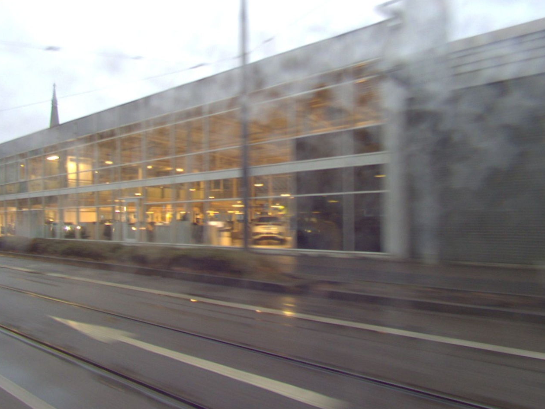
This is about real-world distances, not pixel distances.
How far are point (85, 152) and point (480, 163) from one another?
84.0 feet

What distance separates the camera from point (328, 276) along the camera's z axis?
10021 mm

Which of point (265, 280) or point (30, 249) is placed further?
point (30, 249)

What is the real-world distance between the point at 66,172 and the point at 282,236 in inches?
691

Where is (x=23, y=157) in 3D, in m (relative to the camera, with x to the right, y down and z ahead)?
(-18.41, -3.38, 30.78)

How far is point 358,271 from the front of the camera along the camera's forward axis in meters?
11.0

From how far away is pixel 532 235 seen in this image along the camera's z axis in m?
10.9

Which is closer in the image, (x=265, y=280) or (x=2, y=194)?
(x=265, y=280)

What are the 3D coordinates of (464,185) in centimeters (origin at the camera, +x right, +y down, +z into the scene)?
(508, -47, 1187)

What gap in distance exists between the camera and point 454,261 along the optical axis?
12.0m

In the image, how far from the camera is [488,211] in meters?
11.5

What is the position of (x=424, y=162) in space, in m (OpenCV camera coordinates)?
(4.06, -1.09, 11.98)

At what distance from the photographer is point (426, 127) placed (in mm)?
11908

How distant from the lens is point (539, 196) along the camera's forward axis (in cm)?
1085

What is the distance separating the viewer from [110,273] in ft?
40.8

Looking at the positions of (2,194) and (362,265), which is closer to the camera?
(362,265)

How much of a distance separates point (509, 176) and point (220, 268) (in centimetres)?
755

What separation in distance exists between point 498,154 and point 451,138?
4.01 feet

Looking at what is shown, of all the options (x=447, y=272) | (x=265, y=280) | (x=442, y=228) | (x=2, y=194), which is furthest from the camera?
(x=2, y=194)

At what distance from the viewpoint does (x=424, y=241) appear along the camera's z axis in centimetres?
1246

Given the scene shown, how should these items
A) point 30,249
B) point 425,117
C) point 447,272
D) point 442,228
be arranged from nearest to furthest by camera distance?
point 425,117 → point 447,272 → point 442,228 → point 30,249

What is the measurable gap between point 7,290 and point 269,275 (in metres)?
5.73

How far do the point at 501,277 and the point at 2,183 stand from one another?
33.3 metres
